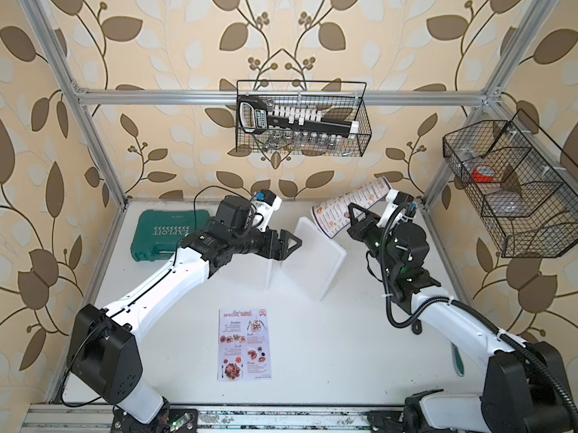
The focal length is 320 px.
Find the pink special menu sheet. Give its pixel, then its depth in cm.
(243, 345), 88.3 cm
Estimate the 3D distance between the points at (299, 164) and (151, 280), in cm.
77.5
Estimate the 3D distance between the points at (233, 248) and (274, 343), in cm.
38.9
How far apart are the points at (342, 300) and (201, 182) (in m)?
0.652
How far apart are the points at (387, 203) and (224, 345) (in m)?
0.559
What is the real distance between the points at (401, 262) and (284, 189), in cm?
65.9
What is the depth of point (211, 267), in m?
0.581
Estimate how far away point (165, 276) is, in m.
0.517
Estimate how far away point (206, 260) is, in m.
0.562
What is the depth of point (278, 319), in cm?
92.4
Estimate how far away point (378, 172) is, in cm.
115.7
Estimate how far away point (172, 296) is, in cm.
51.1
